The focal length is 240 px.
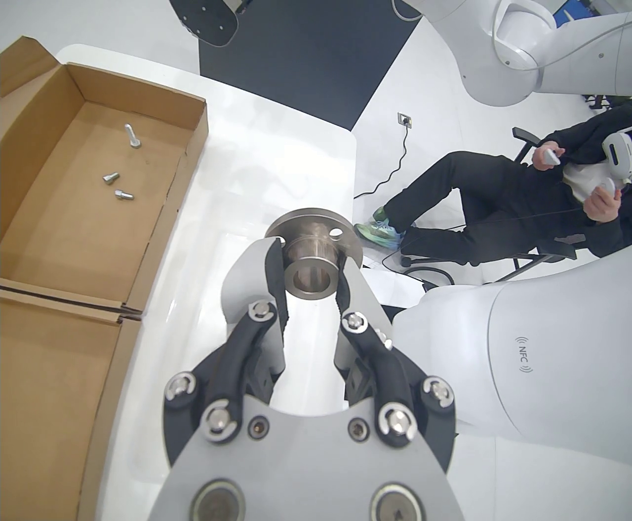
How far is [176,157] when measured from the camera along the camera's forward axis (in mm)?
374

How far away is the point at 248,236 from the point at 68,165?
0.28m

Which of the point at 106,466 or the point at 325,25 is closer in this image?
the point at 106,466

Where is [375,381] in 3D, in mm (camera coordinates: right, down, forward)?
(21, 36, 72)

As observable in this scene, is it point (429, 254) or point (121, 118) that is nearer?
point (121, 118)

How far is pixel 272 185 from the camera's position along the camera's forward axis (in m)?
0.42

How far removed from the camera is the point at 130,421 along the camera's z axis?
263mm

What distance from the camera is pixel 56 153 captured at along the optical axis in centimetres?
31.8

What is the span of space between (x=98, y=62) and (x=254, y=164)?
1.116 ft

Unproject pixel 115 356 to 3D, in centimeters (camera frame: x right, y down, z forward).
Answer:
(-19.8, 9.5, 23.1)

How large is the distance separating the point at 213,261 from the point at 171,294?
0.07 metres

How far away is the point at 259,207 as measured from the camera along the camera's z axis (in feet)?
1.30

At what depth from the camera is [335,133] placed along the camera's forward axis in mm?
501

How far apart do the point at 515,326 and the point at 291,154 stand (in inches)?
17.10

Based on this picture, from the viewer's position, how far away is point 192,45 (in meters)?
1.36

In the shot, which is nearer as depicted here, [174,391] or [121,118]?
[174,391]

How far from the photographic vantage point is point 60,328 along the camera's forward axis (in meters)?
0.27
